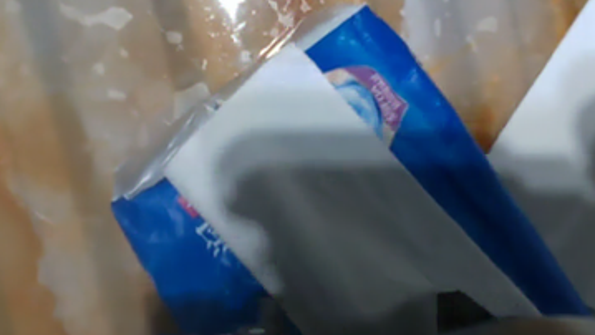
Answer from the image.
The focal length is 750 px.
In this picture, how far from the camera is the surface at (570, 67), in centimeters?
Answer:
Roughly 26.6 cm from the viewpoint.
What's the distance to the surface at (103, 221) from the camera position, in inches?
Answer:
Its depth is about 10.4 in.
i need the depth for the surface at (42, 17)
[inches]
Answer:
Close to 9.9 in.
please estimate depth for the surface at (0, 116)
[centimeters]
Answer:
I'd estimate 25.5 cm.
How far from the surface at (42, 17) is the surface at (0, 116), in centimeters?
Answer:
roughly 3.8 cm
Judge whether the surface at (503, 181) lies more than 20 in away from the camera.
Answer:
No
